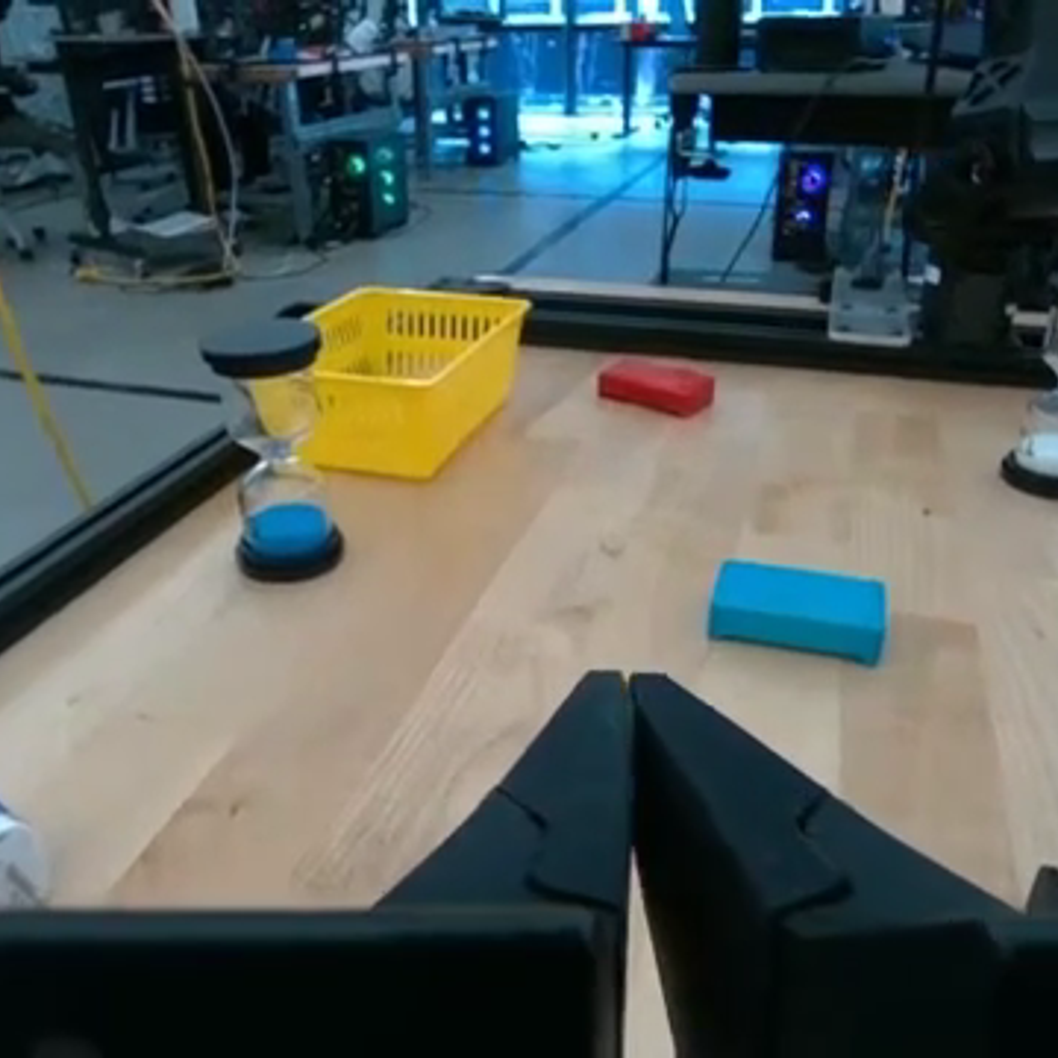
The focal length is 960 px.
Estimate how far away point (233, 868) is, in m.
0.264
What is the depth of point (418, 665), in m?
0.344
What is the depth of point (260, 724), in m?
0.317
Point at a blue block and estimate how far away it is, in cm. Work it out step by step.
Position in the image: (792, 606)
Edge pixels: (712, 597), (886, 624)
Apparent size = √((886 - 712)² + (624 - 597)²) = 176 px
Physical size ≈ 6.2 cm
Depth = focal length × physical size / apparent size = 960 × 6.2 / 176 = 33.8 cm
